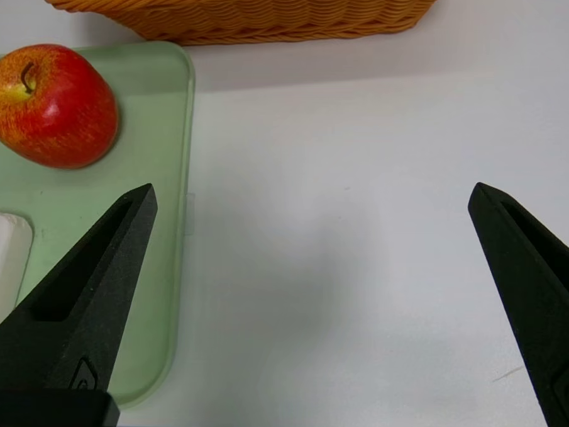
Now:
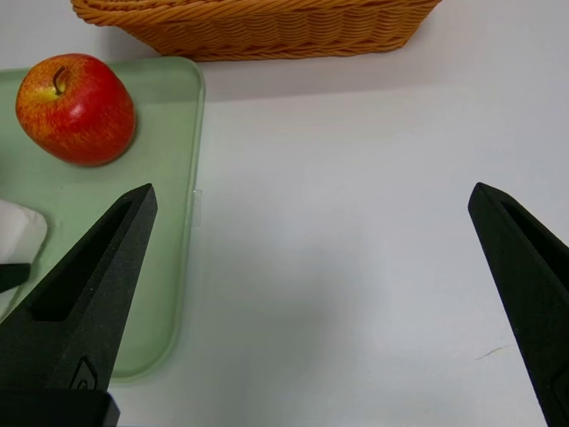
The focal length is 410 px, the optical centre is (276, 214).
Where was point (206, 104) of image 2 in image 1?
[196, 95]
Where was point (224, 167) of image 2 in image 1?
[218, 167]
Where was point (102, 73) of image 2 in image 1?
[76, 67]
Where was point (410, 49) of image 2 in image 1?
[422, 29]
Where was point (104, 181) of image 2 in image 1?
[88, 183]
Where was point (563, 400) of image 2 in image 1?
on the gripper
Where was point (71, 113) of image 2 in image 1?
[44, 116]
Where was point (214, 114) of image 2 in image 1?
[205, 105]
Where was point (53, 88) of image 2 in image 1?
[22, 86]
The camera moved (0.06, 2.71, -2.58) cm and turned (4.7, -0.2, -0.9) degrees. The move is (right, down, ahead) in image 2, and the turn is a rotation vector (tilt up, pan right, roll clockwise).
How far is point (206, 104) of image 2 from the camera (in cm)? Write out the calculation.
In image 1: (196, 95)
Lens distortion: small
Without the rotation = (196, 95) rotated by (-4.7, 0.2, 0.9) degrees = (201, 130)
Parallax in y = 130 - 104 = 26 px
Pixels from centre = 130 - 214 = -84 px
Depth = (focal length * move down - pixels from centre * move ahead) / parallax = (410 * 2.71 - (-84) * (-2.58)) / 26 = (1111.1 - 216.72) / 26 = 894.38 / 26 = 34.4 cm
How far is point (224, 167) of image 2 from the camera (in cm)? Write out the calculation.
In image 1: (218, 167)
Lens distortion: small
Without the rotation = (218, 167) rotated by (-4.7, 0.2, 0.9) degrees = (220, 200)
Parallax in y = 200 - 167 = 33 px
Pixels from centre = 200 - 214 = -14 px
Depth = (focal length * move down - pixels from centre * move ahead) / parallax = (410 * 2.71 - (-14) * (-2.58)) / 33 = (1111.1 - 36.12) / 33 = 1074.98 / 33 = 32.6 cm
